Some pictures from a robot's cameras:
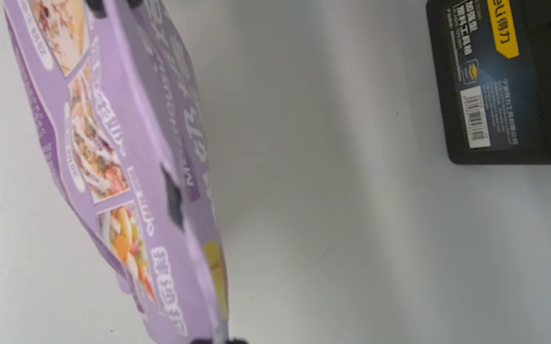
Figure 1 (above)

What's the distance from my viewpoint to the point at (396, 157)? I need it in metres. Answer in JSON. {"value_m": 0.360}
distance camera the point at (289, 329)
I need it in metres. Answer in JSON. {"value_m": 0.325}
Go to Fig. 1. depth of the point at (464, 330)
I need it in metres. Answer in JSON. {"value_m": 0.377}
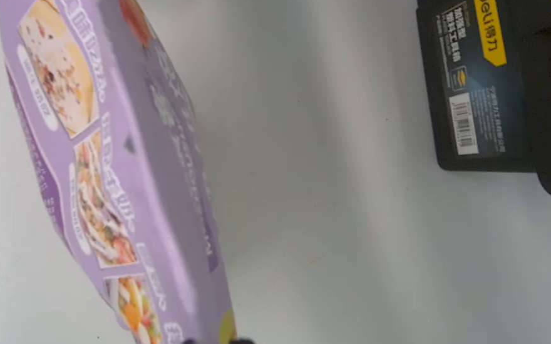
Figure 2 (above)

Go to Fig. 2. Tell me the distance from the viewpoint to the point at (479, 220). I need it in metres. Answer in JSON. {"value_m": 0.390}
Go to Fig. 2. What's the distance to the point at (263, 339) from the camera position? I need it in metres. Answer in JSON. {"value_m": 0.320}
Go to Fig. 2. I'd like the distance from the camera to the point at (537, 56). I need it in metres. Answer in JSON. {"value_m": 0.267}
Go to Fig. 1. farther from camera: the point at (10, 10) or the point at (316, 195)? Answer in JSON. {"value": "point at (316, 195)"}
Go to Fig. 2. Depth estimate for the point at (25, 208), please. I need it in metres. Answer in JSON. {"value_m": 0.262}
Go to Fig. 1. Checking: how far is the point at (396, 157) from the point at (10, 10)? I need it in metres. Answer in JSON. {"value_m": 0.299}
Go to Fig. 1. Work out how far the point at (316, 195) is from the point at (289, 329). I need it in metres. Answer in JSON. {"value_m": 0.093}
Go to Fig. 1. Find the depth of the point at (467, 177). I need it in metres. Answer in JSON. {"value_m": 0.383}
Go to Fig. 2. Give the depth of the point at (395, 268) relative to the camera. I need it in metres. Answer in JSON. {"value_m": 0.360}
